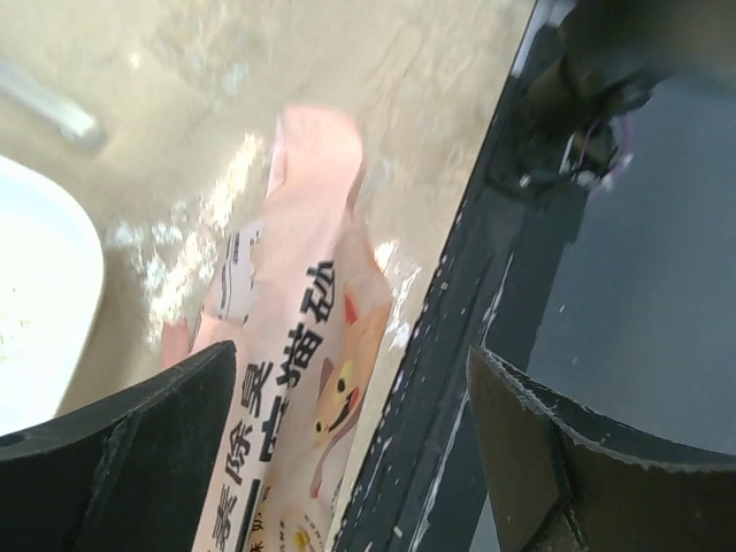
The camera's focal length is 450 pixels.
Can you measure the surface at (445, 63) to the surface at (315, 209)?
30.8 centimetres
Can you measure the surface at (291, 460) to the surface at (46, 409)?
13.7 centimetres
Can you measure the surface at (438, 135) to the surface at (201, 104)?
21.1 centimetres
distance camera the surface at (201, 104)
36.3 centimetres
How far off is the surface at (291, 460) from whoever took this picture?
22.0 centimetres
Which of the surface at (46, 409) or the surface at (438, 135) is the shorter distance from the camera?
the surface at (46, 409)
